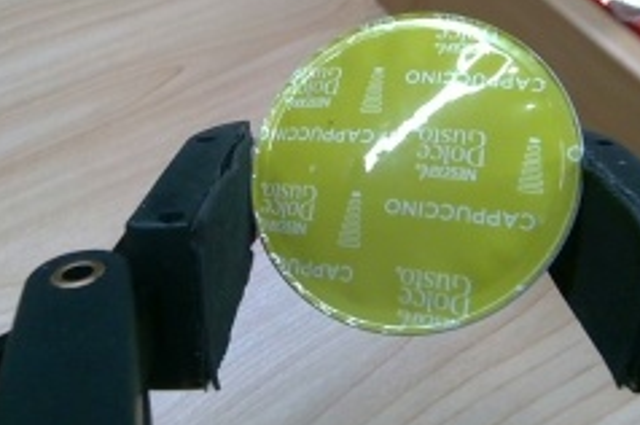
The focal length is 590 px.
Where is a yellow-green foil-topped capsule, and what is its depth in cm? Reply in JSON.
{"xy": [415, 181], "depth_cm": 8.2}
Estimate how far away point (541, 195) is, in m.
0.080
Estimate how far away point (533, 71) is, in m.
0.082
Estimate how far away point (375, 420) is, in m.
0.188
